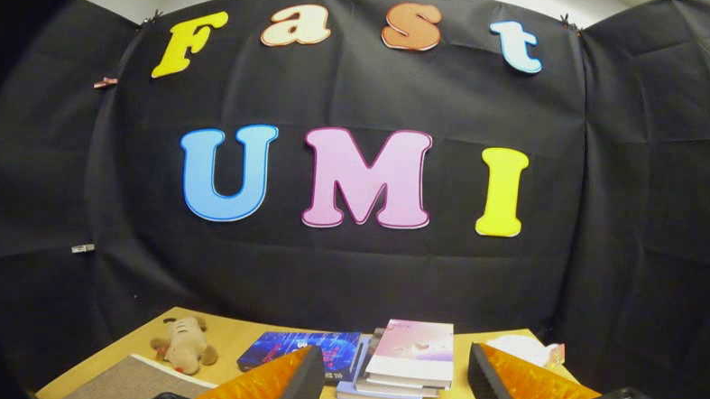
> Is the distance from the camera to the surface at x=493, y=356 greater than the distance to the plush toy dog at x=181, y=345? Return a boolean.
False
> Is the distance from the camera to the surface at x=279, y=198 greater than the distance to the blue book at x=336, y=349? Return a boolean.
True
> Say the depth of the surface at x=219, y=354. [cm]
58.3
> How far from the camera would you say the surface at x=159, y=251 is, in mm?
894
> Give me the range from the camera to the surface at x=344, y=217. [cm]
83.3
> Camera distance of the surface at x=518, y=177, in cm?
80.7
